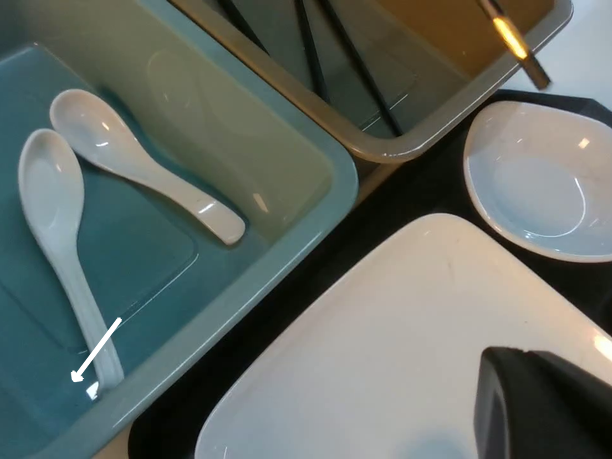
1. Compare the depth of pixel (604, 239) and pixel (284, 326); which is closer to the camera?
Pixel (284, 326) is closer.
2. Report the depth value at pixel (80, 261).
I'd estimate 34.3 cm.
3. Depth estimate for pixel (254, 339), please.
It's about 32.7 cm away.
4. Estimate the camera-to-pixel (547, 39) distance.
Around 36.5 cm.
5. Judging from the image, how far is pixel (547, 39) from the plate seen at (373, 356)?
Approximately 22.6 cm.
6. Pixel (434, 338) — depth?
I'd say 34.7 cm.
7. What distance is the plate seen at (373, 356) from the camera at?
Roughly 33.5 cm from the viewpoint.
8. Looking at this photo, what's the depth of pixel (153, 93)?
I'd estimate 37.6 cm.
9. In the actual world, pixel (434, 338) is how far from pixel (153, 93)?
~23.6 cm
